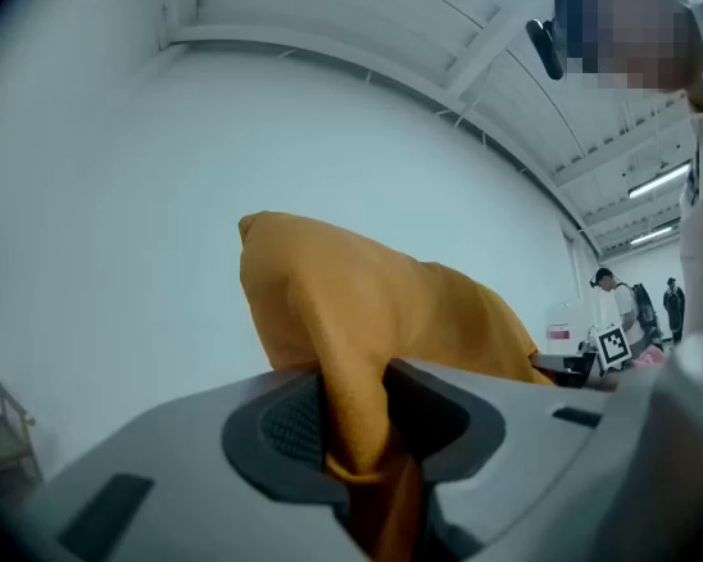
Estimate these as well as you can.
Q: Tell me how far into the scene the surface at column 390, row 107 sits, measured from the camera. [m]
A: 0.952 meters
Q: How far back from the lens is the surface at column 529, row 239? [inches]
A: 45.9 inches
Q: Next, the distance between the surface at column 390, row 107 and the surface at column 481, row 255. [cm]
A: 108.2 centimeters
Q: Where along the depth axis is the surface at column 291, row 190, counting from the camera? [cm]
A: 63.5 centimeters
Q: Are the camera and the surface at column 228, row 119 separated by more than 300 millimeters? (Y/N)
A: Y
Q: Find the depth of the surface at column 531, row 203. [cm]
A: 138.4 centimeters
